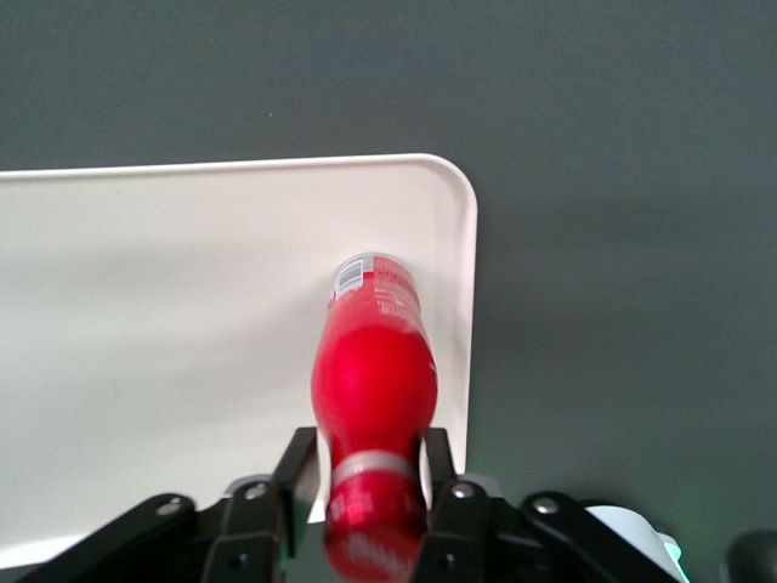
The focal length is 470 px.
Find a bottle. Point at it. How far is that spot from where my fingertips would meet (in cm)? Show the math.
Where the fingertips would meet: pixel (364, 452), depth: about 15.5 cm
Bottle: pixel (373, 385), depth: about 16.1 cm
Forward = object depth - fingertip depth = 16.1 - 15.5 = 0.6 cm
Right of the fingertips: about 0.3 cm
Down from the fingertips: about -2.1 cm
Straight-line distance = sqrt(forward^2 + right^2 + down^2) = sqrt(0.6^2 + 0.3^2 + (-2.1)^2) = 2.2 cm
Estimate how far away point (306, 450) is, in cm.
13.6
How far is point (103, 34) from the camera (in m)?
0.220
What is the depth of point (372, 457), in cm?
13.8
